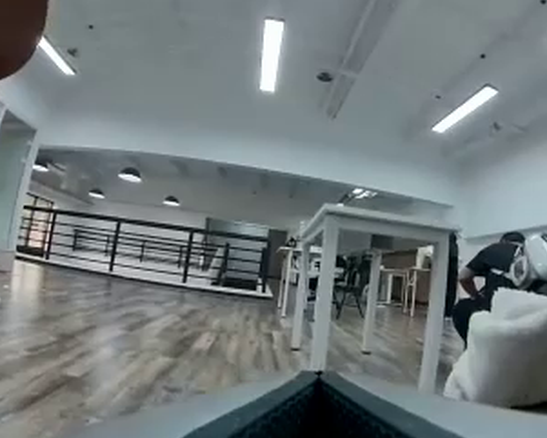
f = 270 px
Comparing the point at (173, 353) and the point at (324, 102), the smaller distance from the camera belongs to the point at (173, 353).
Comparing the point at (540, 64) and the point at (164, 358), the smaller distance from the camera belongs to the point at (164, 358).
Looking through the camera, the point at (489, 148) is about 13.3 feet away.
